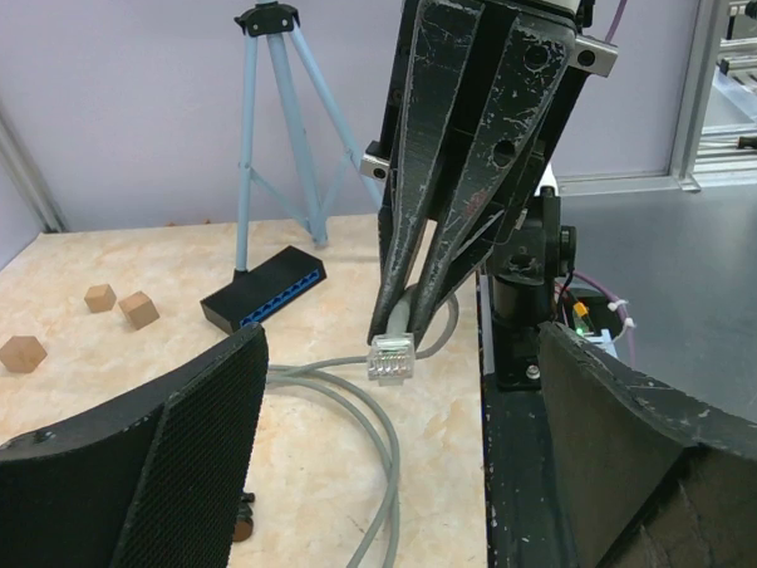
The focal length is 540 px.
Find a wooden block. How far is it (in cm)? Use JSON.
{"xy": [23, 353], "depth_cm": 61.1}
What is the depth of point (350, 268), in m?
0.707
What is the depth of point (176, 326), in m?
0.652
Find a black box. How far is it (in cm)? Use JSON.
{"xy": [263, 288], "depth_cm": 65.4}
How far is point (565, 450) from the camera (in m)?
0.124
